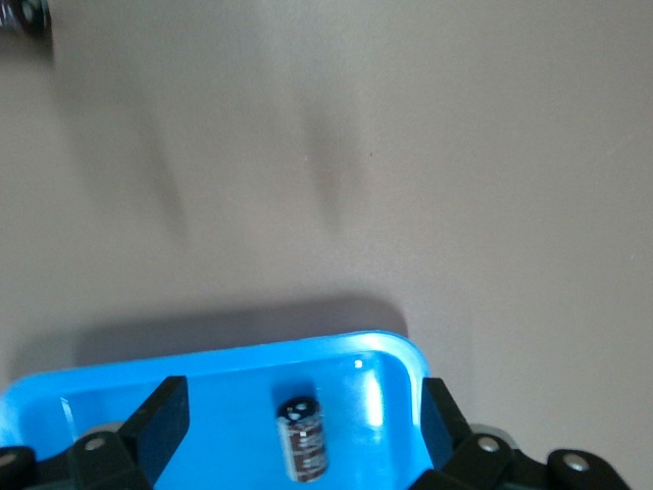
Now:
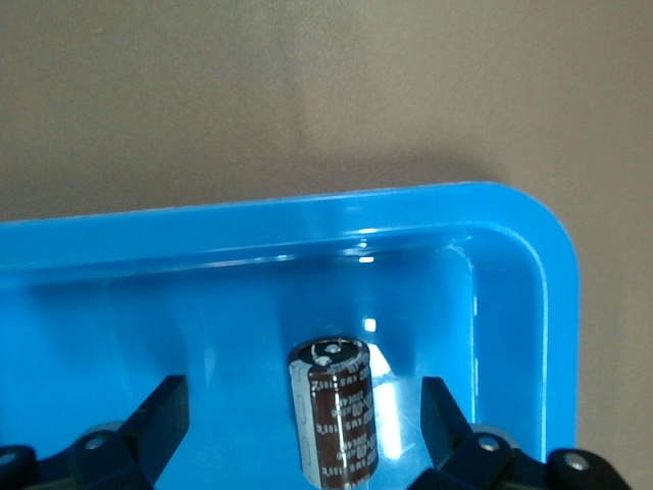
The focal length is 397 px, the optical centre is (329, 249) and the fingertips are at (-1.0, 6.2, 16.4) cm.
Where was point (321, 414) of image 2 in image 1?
[294, 445]
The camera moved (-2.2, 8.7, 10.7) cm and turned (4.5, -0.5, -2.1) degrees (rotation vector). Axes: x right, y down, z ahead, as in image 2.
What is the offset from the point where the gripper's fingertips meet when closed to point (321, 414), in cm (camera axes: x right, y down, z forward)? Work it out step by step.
Same point in image 1: (294, 445)
Lens distortion: small
Without the rotation = (294, 445) rotated by (-4.5, 0.5, 2.1) degrees = (288, 484)
Parallax in y = 484 - 414 = 70 px
Pixels from centre = 484 - 249 = 235 px
Depth = (focal length · move down - pixels from centre · move ahead) / parallax = (397 · 8.7 - 235 · 10.7) / 70 = (3453.9 - 2514.5) / 70 = 939.4 / 70 = 13.4 cm
Right of the camera = (x - centre x) · depth / focal length = (321 - 329) · 13.4 / 397 = -0.3 cm
Down from the camera = (y - centre y) · depth / focal length = (414 - 249) · 13.4 / 397 = 5.6 cm
From the fingertips = (right, down, depth) - fingertips = (-0.3, 5.6, 13.4) - (-1.0, 6.2, 16.4) = (0.7, -0.6, -3.0) cm
Would closing now pinch that exact spot? maybe
